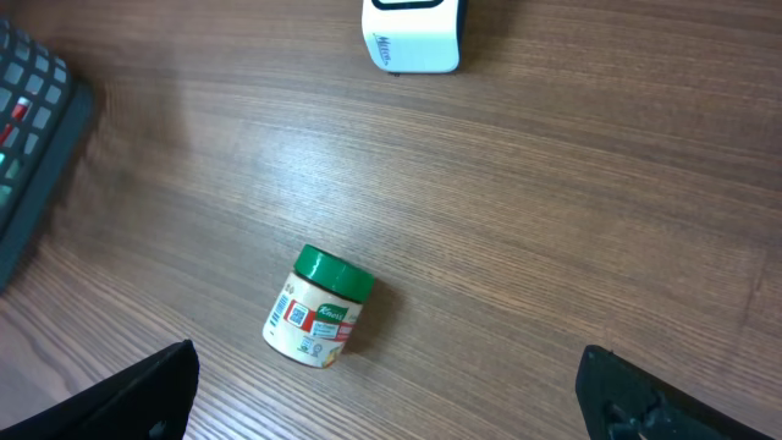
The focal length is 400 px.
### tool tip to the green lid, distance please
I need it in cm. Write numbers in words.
Twenty-one centimetres

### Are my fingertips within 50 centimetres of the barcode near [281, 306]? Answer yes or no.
Yes

